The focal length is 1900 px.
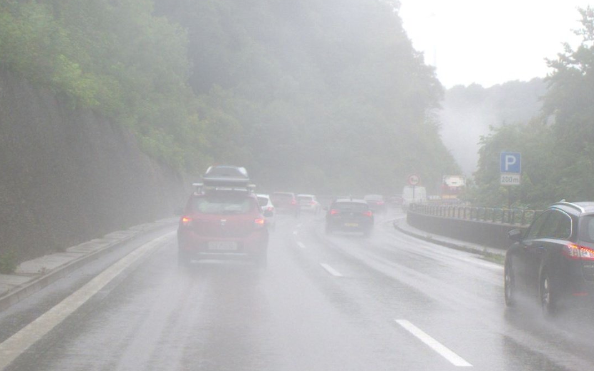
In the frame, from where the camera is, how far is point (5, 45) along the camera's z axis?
3478 centimetres

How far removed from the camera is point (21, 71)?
128 feet

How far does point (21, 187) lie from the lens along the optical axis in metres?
32.5

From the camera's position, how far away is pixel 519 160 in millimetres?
54280

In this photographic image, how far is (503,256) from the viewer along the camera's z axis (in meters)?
49.6

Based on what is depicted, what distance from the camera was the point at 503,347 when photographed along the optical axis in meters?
54.2

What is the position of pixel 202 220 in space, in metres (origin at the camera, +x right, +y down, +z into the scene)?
(-1.73, 0.64, 34.85)

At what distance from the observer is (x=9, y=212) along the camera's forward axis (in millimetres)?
30012

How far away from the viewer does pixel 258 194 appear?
35241 mm

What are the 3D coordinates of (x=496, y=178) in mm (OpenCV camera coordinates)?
(5706, -201, 54473)

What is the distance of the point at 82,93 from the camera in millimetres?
49878
